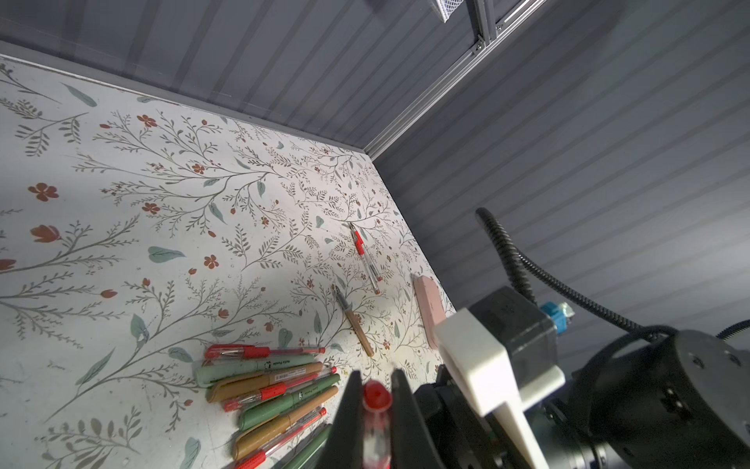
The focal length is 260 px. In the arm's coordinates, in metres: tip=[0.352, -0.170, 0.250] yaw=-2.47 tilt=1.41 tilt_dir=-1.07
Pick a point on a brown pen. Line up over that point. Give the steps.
Brown pen: at (230, 388)
Spot straight below the gripper: below the picture
Gap right in the picture ≈ 0.023 m
Gap up in the picture ≈ 0.064 m
Picture right, in the arm's axes = (cos(yaw), sin(yaw)) = (cos(-2.47), sin(-2.47)) = (-0.783, -0.622)
Picture up, in the arm's axes = (-sin(yaw), cos(yaw)) = (0.622, -0.783)
Move = gap right * picture right + gap up * picture up = 0.023 * (-0.783, -0.622) + 0.064 * (0.622, -0.783) = (0.022, -0.064) m
Goal = tip + move = (0.352, -0.170) + (0.022, -0.064) = (0.374, -0.234) m
Length of the move = sqrt(0.022^2 + (-0.064)^2) = 0.068 m
Already lined up (within 0.02 m)? 0.068 >= 0.02, so no
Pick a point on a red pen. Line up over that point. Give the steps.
Red pen: at (220, 350)
Spot straight below the gripper: below the picture
Gap right in the picture ≈ 0.001 m
Gap up in the picture ≈ 0.093 m
Picture right, in the arm's axes = (cos(yaw), sin(yaw)) = (cos(-2.47), sin(-2.47)) = (-0.783, -0.622)
Picture up, in the arm's axes = (-sin(yaw), cos(yaw)) = (0.622, -0.783)
Move = gap right * picture right + gap up * picture up = 0.001 * (-0.783, -0.622) + 0.093 * (0.622, -0.783) = (0.057, -0.073) m
Goal = tip + move = (0.352, -0.170) + (0.057, -0.073) = (0.409, -0.243) m
Length of the move = sqrt(0.057^2 + (-0.073)^2) = 0.093 m
Already lined up (within 0.02 m)? 0.093 >= 0.02, so no
